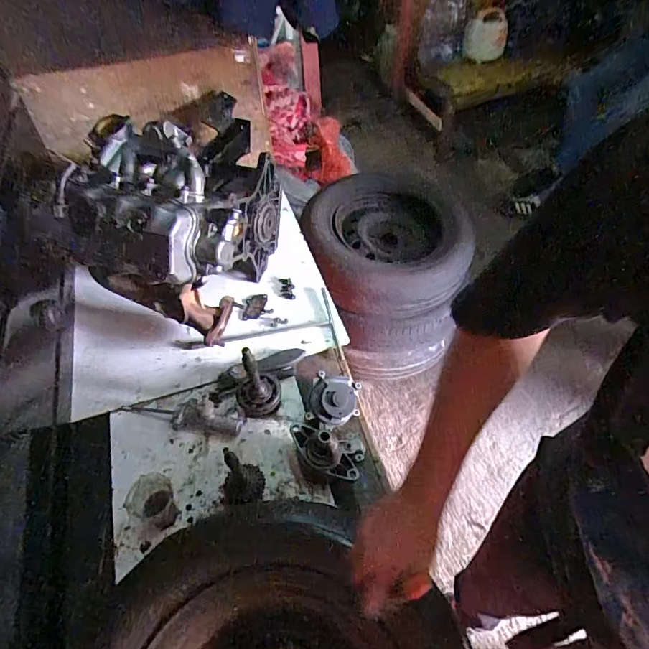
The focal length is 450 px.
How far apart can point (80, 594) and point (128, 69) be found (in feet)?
3.270

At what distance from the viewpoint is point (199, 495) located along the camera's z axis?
0.765 meters

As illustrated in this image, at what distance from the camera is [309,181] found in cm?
205.9

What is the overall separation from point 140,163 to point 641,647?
97.9 cm

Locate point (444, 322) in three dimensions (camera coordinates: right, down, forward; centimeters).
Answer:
(35.5, -0.5, 134.0)

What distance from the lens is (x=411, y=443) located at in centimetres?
147.7

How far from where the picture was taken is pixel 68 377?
2.789ft

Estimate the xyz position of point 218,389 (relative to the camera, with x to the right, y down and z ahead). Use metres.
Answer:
(-0.206, 0.126, 0.876)

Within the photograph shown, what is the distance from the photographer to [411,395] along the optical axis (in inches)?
62.37

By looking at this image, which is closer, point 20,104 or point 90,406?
point 90,406

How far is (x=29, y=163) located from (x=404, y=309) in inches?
36.82

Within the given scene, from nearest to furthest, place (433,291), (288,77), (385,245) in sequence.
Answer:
(433,291) < (385,245) < (288,77)

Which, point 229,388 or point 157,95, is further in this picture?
point 157,95

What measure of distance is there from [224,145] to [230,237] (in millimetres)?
321

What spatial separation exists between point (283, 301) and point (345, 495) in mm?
437

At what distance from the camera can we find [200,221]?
2.451 ft

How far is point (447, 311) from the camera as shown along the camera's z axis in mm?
1310

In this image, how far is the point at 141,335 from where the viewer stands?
975 mm

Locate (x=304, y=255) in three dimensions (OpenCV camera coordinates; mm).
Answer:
(-50, -166, 1093)

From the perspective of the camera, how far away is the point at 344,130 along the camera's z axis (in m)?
2.190

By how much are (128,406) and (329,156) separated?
1.617 m

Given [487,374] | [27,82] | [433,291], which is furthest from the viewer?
[433,291]
